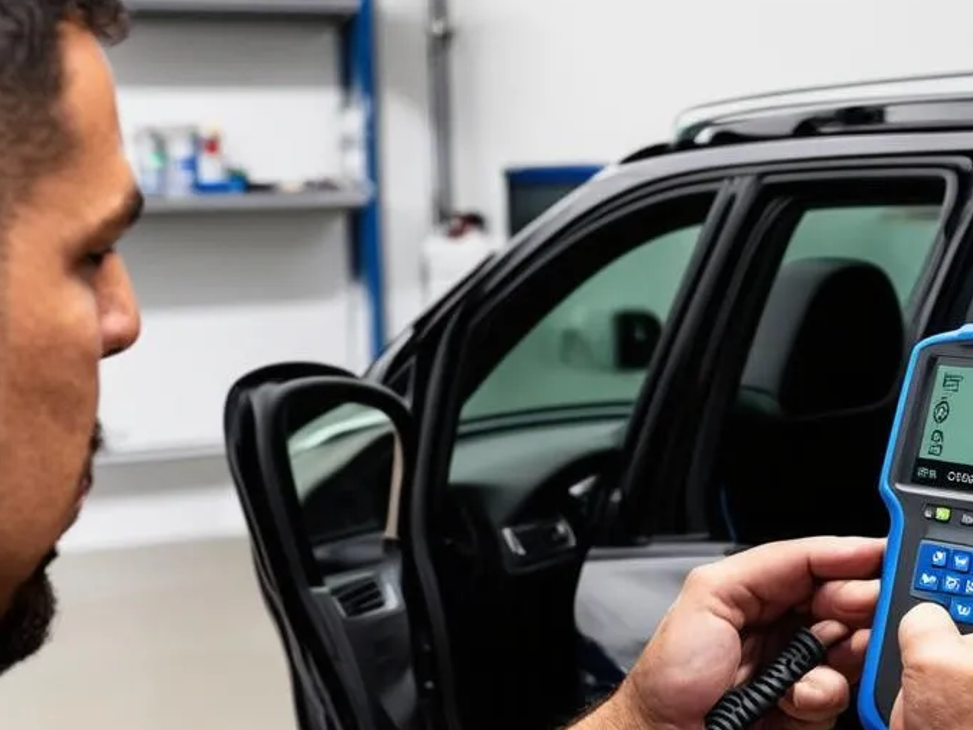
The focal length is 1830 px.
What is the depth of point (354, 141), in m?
6.180
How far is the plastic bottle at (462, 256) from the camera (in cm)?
610.2
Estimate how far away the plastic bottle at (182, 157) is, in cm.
582.0
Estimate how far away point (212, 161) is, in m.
5.875
